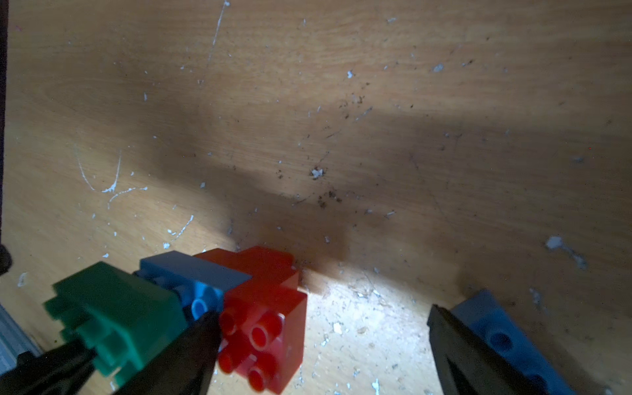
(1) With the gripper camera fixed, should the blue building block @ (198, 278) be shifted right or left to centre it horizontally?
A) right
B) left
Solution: A)
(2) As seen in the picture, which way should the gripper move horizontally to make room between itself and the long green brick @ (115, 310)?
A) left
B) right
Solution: B)
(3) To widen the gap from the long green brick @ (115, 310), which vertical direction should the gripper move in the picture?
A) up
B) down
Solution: B)
